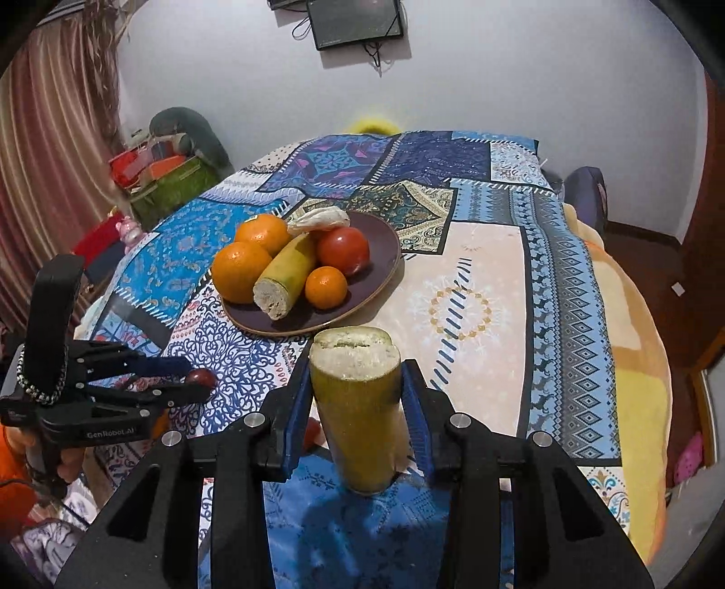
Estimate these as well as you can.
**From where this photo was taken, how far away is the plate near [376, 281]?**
24.6 cm

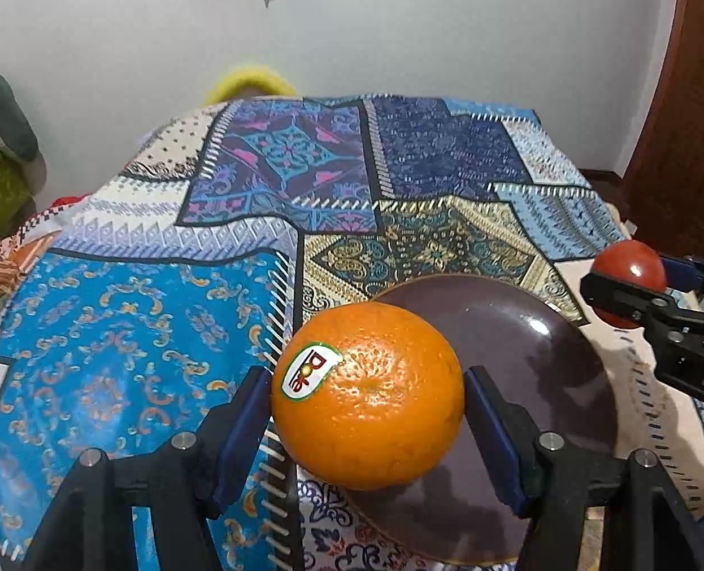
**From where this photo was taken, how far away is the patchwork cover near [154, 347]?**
20.4 cm

